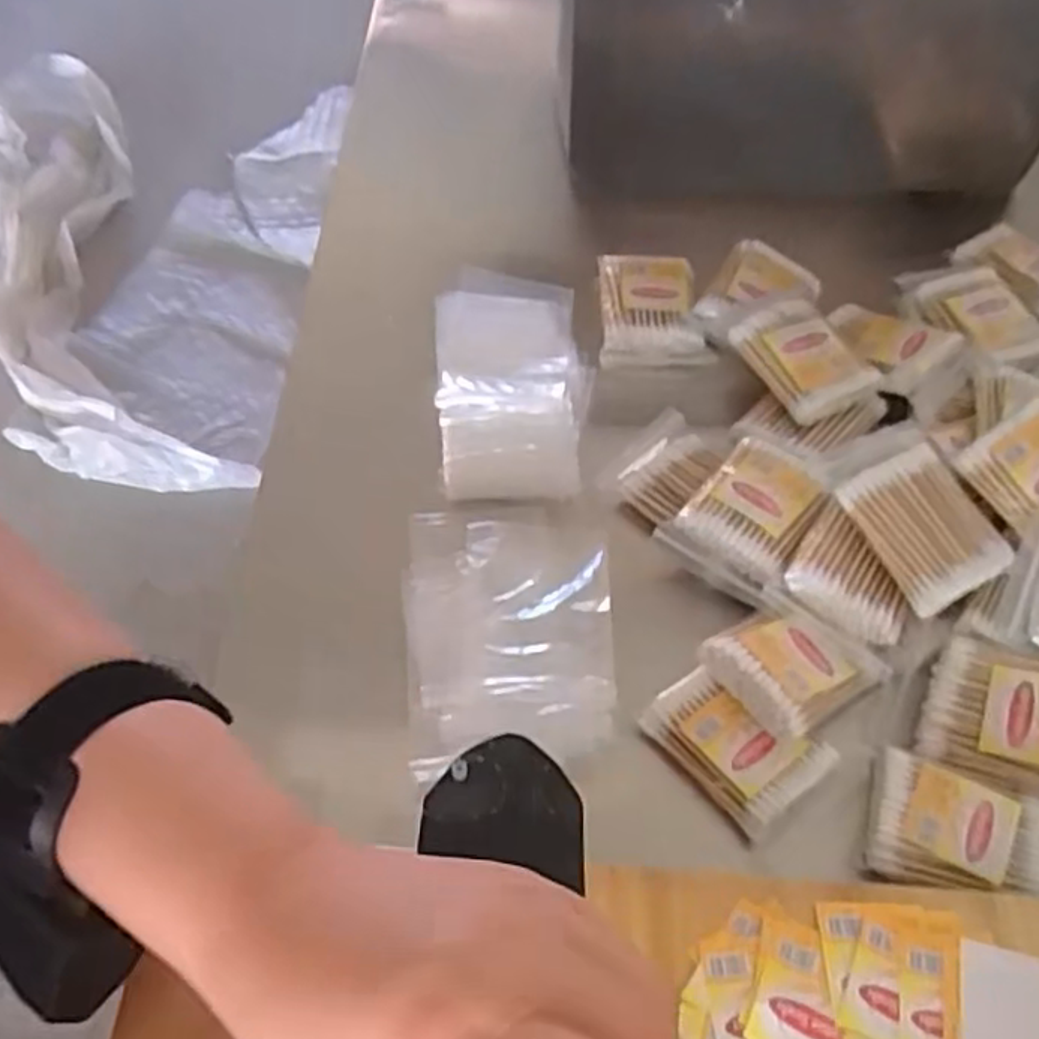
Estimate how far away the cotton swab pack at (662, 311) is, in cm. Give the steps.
Endpoints: (599, 357), (713, 357)
Real span ~ 6.7 cm
Span in pixels = 713 - 599 = 114 px
Focal length ~ 950 px
Distance from the camera = focal length * real span / span in pixels = 950 * 6.7 / 114 = 55.8 cm
